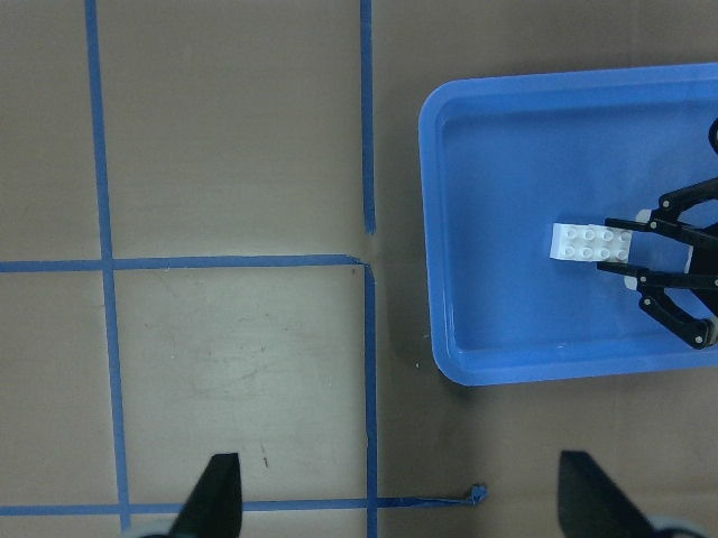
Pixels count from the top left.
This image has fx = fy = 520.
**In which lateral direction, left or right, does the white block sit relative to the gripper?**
right

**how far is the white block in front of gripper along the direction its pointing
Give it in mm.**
roughly 312 mm

